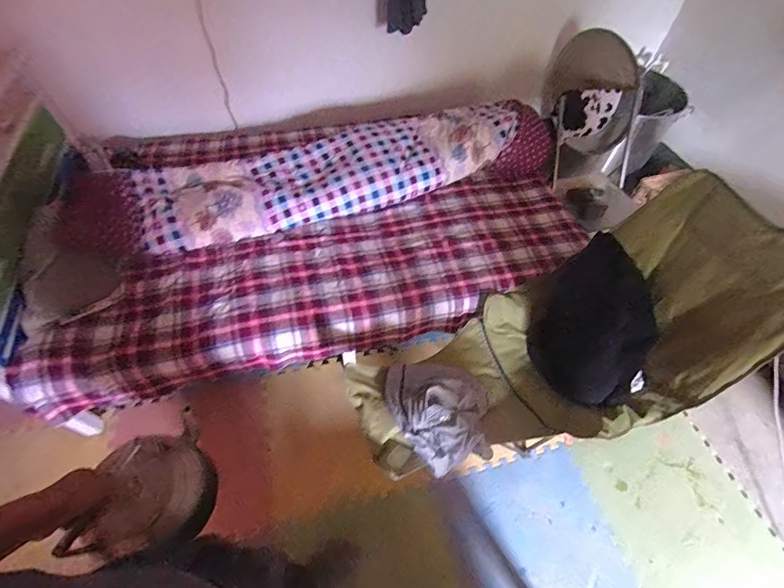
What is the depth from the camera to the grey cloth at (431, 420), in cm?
105.7
